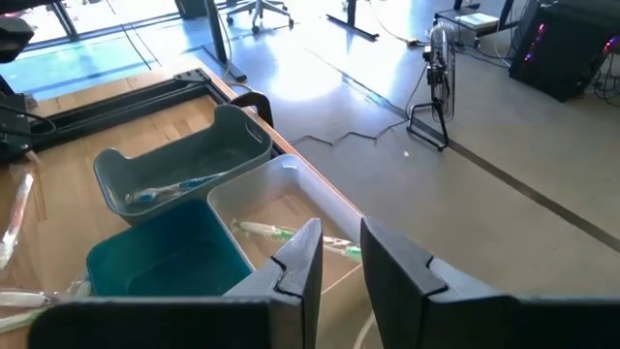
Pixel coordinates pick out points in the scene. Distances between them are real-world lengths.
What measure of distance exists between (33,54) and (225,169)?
11.504 ft

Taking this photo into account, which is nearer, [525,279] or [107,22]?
[525,279]

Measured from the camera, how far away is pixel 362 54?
2.75m

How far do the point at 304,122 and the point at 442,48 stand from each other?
2.979 feet

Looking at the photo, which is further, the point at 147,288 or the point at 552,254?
the point at 552,254

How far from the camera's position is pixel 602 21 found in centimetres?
193.2

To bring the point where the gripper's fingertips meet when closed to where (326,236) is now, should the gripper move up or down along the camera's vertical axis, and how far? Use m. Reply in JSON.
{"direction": "down", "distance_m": 0.059}

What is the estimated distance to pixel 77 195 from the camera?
0.45 metres

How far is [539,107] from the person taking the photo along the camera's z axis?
2.15m

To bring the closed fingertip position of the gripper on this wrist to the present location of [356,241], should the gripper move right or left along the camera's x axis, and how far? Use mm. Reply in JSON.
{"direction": "right", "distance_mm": 36}

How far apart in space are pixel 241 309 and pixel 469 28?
3394mm

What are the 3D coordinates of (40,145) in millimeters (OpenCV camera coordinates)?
(-463, -47, 517)

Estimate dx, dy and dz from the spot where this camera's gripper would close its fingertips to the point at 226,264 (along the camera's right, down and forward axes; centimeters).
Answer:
(-11.8, 8.9, 26.3)

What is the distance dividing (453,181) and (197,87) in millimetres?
1423

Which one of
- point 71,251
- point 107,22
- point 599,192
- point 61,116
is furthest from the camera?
point 107,22

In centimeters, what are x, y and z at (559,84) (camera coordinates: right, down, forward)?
(174.0, -63.7, 221.1)

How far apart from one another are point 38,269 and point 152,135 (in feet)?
0.86

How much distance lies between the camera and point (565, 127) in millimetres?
1989

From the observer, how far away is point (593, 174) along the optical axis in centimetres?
168.4

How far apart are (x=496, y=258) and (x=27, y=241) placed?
1.50 meters

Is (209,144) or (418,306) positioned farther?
(209,144)

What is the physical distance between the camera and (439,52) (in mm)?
1697

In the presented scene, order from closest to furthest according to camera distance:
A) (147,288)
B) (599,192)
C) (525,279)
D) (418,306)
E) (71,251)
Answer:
(418,306) → (147,288) → (71,251) → (525,279) → (599,192)

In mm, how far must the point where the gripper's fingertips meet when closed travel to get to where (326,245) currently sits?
259

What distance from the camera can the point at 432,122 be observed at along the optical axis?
2010mm

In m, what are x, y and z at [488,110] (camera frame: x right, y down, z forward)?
(1.181, -0.438, 2.128)

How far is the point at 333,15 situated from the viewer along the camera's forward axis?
3.33 metres
